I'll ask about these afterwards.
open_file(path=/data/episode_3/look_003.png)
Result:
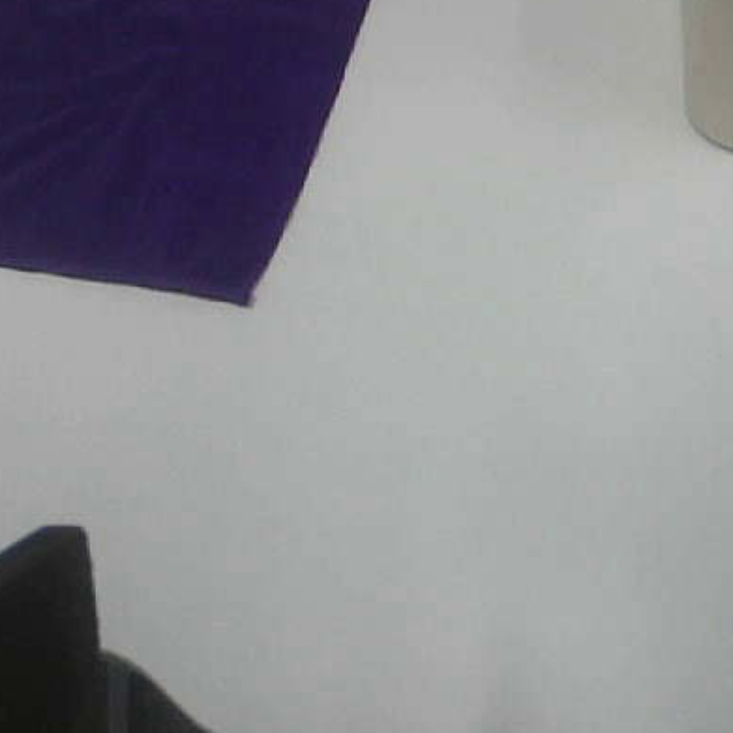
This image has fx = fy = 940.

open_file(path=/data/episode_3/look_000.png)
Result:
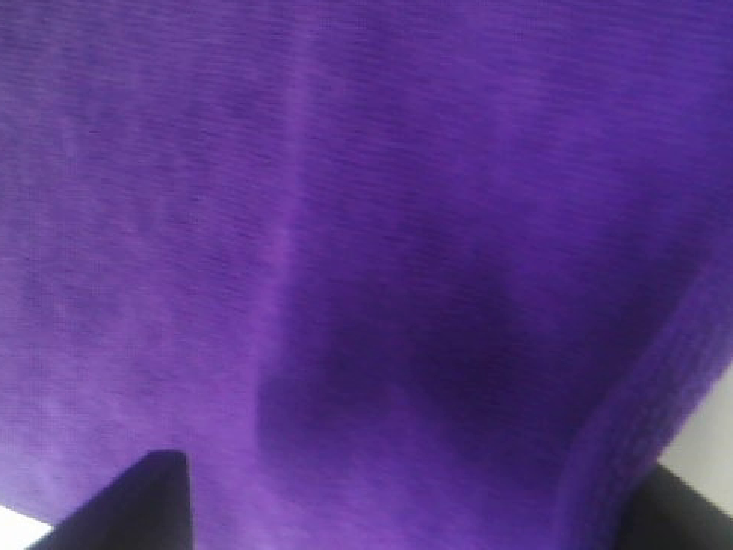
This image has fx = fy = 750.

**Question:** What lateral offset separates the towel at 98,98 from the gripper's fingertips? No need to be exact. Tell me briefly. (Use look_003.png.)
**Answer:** Roughly 0.16 meters left for the towel at 98,98.

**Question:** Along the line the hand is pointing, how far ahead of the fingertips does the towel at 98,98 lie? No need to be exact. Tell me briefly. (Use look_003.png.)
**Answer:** About 0.40 meters.

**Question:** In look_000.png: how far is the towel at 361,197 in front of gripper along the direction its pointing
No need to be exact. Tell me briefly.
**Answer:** 0.01 meters.

